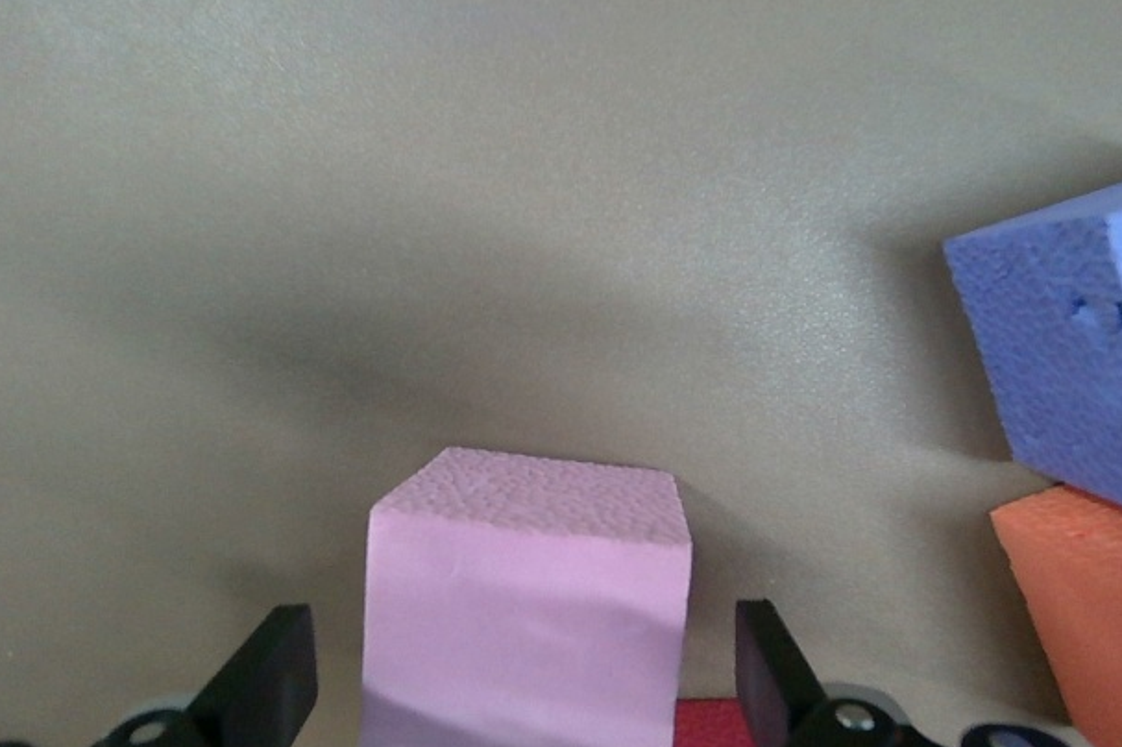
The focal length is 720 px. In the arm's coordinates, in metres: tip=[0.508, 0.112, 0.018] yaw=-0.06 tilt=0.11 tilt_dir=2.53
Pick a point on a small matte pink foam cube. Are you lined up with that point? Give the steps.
Small matte pink foam cube: at (529, 577)
Going straight down, the gripper lands at: (526, 614)
Gap right in the picture ~ 0.008 m
Gap up in the picture ~ 0.024 m
Picture right, in the arm's axes = (cos(yaw), sin(yaw)) = (cos(-0.06), sin(-0.06)) = (0.998, -0.060)
Picture up, in the arm's axes = (-sin(yaw), cos(yaw)) = (0.060, 0.998)
Move = gap right * picture right + gap up * picture up = 0.008 * (0.998, -0.060) + 0.024 * (0.060, 0.998) = (0.009, 0.023) m
Goal = tip + move = (0.508, 0.112) + (0.009, 0.023) = (0.517, 0.135) m
Length of the move = sqrt(0.009**2 + 0.023**2) = 0.025 m
Lined up (within 0.02 m)? 0.025 >= 0.02, so no
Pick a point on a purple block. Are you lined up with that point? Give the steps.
Purple block: at (1056, 281)
Going straight down, the gripper lands at: (526, 614)
Gap right in the picture ~ 0.107 m
Gap up in the picture ~ 0.075 m
Picture right, in the arm's axes = (cos(yaw), sin(yaw)) = (cos(-0.06), sin(-0.06)) = (0.998, -0.060)
Picture up, in the arm's axes = (-sin(yaw), cos(yaw)) = (0.060, 0.998)
Move = gap right * picture right + gap up * picture up = 0.107 * (0.998, -0.060) + 0.075 * (0.060, 0.998) = (0.111, 0.068) m
Goal = tip + move = (0.508, 0.112) + (0.111, 0.068) = (0.619, 0.180) m
Length of the move = sqrt(0.111**2 + 0.068**2) = 0.130 m
Lined up (within 0.02 m)? 0.130 >= 0.02, so no
